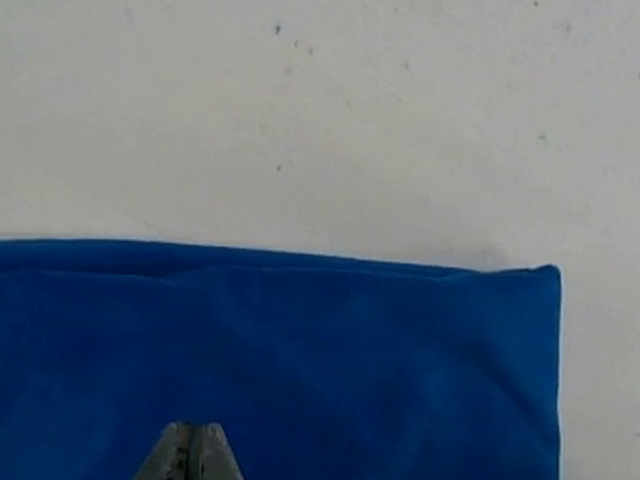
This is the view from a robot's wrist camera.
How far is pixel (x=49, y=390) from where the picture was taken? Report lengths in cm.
It's 26.0 centimetres away.

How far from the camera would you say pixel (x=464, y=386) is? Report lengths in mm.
Looks like 348 millimetres.

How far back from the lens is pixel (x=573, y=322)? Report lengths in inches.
Around 15.8 inches.

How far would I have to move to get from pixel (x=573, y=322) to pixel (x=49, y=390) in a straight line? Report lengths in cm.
roughly 27.3 centimetres

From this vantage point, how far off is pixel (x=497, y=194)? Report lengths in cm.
About 38.8 centimetres.

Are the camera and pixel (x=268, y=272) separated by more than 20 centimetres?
yes

